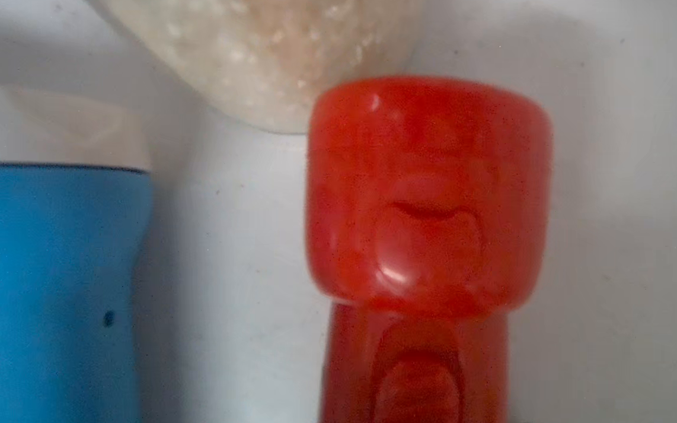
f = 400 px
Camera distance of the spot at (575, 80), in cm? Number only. 9.1
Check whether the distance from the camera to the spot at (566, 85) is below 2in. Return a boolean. False
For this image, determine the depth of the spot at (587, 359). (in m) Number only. 0.088
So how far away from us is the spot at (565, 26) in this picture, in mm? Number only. 92
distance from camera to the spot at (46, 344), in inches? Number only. 3.1
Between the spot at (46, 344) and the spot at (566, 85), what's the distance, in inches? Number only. 4.6
